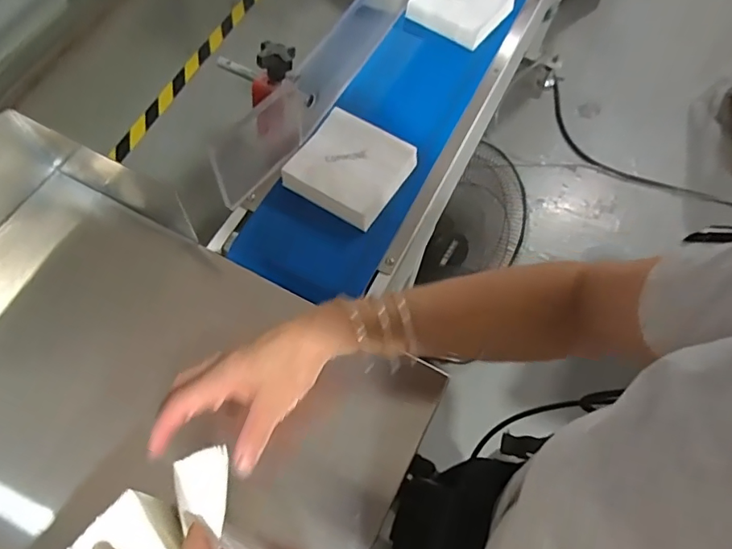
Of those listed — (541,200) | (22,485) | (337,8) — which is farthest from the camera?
(337,8)

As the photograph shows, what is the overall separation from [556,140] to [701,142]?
0.441 meters

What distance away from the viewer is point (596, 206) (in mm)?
1605

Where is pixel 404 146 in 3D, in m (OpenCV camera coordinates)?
(0.045, -0.151, 0.597)

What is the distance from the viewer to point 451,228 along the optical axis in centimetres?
115.6

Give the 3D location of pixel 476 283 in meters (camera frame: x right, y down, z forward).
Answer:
(0.086, 0.007, 0.399)

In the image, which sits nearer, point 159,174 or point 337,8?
point 159,174

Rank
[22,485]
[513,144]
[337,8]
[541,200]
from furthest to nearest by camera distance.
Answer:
[337,8] → [513,144] → [541,200] → [22,485]

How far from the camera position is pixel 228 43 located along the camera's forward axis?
1.959 metres

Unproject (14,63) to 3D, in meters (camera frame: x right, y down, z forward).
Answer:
(-1.483, -0.887, 2.071)

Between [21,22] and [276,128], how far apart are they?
209.3 cm

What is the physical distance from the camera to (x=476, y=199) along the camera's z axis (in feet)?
3.985

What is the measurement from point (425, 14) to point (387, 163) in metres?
0.275

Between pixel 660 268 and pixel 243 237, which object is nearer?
pixel 660 268

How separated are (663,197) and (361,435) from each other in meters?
1.284

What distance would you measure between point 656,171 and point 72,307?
5.729 feet

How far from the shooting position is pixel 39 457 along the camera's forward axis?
23.19 inches

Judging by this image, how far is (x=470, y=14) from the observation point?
2.354 ft

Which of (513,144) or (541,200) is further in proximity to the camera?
(513,144)

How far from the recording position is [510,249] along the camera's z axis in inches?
55.62

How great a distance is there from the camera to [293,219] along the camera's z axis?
0.586 metres

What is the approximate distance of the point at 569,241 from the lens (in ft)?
5.085

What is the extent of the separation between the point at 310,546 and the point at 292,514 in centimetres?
5.7
